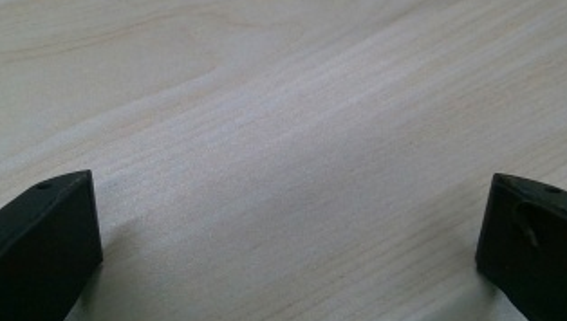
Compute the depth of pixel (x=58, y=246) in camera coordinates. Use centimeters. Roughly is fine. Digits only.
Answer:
7
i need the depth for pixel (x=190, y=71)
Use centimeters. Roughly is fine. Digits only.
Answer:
13
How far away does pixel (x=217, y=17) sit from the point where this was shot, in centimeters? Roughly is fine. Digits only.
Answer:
14
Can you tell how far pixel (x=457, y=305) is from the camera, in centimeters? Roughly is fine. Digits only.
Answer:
10
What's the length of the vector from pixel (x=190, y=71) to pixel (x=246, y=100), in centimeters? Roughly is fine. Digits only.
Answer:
2
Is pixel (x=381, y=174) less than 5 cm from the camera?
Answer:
nope
